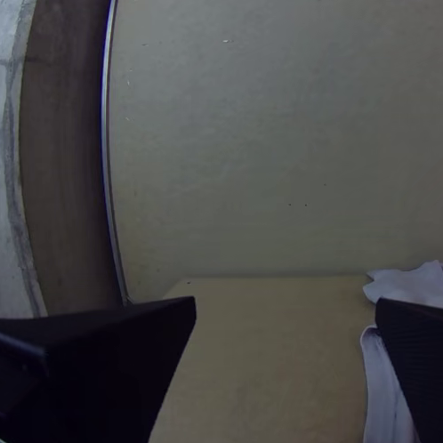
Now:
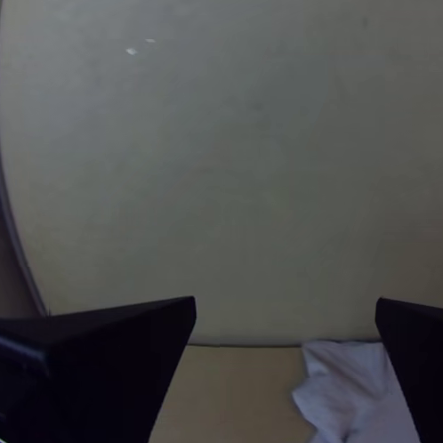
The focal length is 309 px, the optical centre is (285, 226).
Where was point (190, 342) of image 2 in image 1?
[260, 281]
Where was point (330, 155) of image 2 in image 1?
[369, 98]
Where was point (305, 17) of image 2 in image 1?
[339, 14]
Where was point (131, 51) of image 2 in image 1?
[224, 37]
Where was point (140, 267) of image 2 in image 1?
[222, 198]
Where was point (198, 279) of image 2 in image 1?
[273, 206]
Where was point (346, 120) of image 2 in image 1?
[377, 74]
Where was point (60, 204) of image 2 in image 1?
[158, 147]
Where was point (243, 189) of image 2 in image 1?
[309, 125]
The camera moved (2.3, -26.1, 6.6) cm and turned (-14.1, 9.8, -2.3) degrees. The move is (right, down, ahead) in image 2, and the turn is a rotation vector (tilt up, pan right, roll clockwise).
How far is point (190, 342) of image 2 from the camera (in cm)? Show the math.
In image 1: (260, 281)
Lens distortion: too large to triangulate
Estimated depth: about 52.5 cm
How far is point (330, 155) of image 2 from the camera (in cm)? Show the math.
In image 1: (369, 98)
Lens distortion: too large to triangulate
Estimated depth: about 40.5 cm
